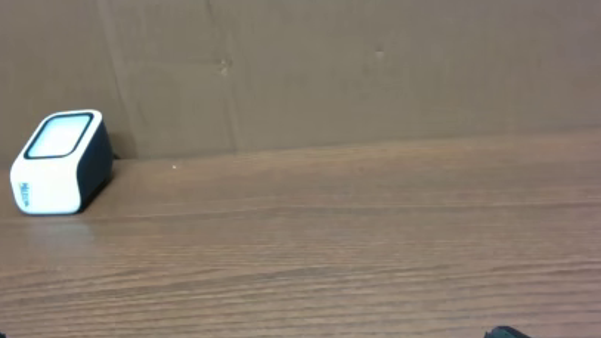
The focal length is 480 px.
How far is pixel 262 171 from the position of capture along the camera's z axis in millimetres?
585

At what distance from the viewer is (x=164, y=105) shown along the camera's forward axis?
25.09 inches

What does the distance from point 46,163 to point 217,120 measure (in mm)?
221

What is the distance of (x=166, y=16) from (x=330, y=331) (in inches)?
17.03

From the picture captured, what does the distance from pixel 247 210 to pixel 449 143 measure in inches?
10.39

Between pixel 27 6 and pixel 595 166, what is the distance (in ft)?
2.280

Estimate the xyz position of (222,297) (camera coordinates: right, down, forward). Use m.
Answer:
(-0.064, 0.105, 0.384)

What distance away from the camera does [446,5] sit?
1.814ft

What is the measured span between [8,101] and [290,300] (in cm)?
54.8

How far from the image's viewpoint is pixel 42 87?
646mm

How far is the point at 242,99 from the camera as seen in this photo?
2.042ft

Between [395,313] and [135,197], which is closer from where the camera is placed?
[395,313]

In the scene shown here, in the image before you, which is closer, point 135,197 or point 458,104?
point 135,197

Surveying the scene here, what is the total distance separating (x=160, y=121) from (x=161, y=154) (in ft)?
0.164

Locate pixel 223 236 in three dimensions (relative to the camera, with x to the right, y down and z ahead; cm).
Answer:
(-7.6, 6.7, 46.6)

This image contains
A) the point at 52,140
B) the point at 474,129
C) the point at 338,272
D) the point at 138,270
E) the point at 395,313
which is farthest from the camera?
the point at 474,129

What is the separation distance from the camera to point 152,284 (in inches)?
16.09

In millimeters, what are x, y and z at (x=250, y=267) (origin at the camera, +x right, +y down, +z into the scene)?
(-45, 87, 418)

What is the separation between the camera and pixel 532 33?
0.559 meters

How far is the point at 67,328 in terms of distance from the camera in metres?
0.367

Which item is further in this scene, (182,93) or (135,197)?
(182,93)

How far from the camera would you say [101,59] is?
0.618 metres

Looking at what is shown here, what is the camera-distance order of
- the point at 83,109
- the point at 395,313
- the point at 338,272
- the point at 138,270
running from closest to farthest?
the point at 395,313, the point at 338,272, the point at 138,270, the point at 83,109
